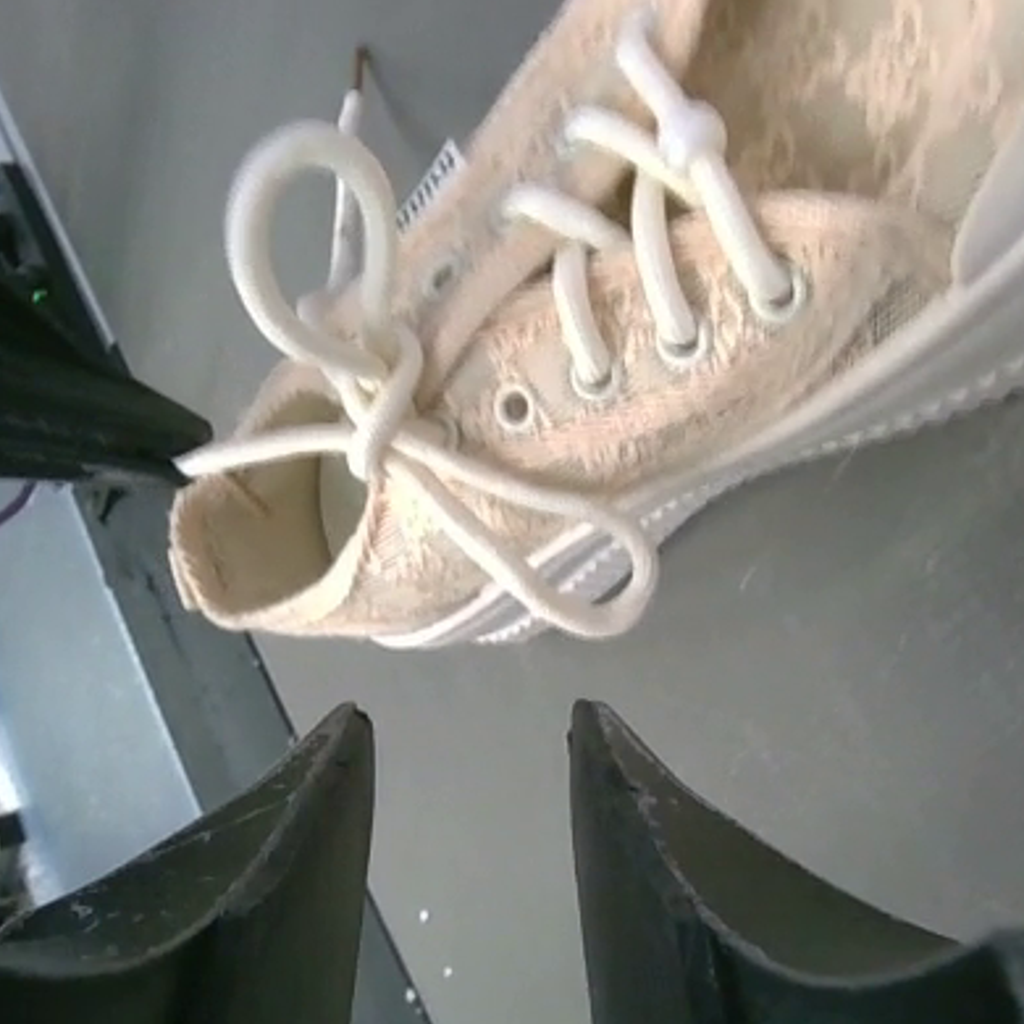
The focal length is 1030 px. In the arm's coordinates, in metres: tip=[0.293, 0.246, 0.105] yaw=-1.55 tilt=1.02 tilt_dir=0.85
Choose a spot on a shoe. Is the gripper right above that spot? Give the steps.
Shoe: at (796, 203)
Where the gripper would land: (833, 609)
Error right in the image ≈ 0.023 m (measured parallel to the ground, though from here the point appears left of the landing spot)
Error up in the image ≈ 0.073 m
Image right, in the arm's axes = (cos(yaw), sin(yaw)) = (cos(-1.55), sin(-1.55)) = (0.021, -1.000)
Image up, in the arm's axes = (-sin(yaw), cos(yaw)) = (1.000, 0.021)
Move = error right · image right + error up · image up = 0.023 · (0.021, -1.000) + 0.073 · (1.000, 0.021) = (0.073, -0.021) m
New position = tip + move = (0.293, 0.246) + (0.073, -0.021) = (0.366, 0.225) m
Length of the move = √(0.073² + (-0.021)²) = 0.076 m
Lined up (within 0.02 m)? 0.076 ≥ 0.02, so no
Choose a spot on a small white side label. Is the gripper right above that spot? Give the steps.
Small white side label: at (447, 164)
Where the gripper would land: (833, 609)
Error right in the image ≈ -0.050 m
Error up in the image ≈ 0.084 m
Image right, in the arm's axes = (cos(yaw), sin(yaw)) = (cos(-1.55), sin(-1.55)) = (0.021, -1.000)
Image up, in the arm's axes = (-sin(yaw), cos(yaw)) = (1.000, 0.021)
Move = error right · image right + error up · image up = -0.050 · (0.021, -1.000) + 0.084 · (1.000, 0.021) = (0.083, 0.052) m
New position = tip + move = (0.293, 0.246) + (0.083, 0.052) = (0.376, 0.298) m
Length of the move = √(0.083² + 0.052²) = 0.098 m
Lined up (within 0.02 m)? 0.098 ≥ 0.02, so no
